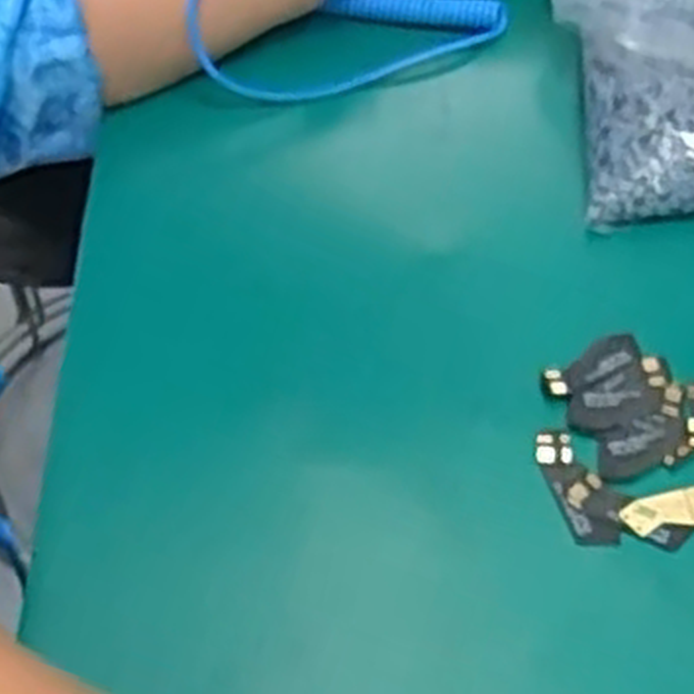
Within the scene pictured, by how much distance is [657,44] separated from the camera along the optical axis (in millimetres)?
439

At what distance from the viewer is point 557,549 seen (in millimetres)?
506

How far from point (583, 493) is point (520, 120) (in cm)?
19.5

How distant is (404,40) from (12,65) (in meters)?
0.156

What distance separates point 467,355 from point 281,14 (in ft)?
0.539

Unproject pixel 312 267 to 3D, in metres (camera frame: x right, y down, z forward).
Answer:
(-0.015, -0.037, 0.557)

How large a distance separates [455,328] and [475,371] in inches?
0.81

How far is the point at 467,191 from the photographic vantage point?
52.1cm

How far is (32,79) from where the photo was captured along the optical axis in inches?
16.88

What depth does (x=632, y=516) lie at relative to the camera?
35.9cm

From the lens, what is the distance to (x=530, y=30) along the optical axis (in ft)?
1.617

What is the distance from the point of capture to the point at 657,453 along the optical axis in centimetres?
37.1

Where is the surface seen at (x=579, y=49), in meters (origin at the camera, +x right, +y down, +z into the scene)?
(0.092, -0.117, 0.476)

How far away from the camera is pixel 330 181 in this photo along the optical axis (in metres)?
0.547

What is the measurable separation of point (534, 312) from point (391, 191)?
83mm

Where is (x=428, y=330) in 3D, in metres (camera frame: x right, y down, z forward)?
(0.036, -0.008, 0.540)

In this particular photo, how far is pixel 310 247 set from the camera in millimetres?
558

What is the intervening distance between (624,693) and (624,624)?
2.5 centimetres
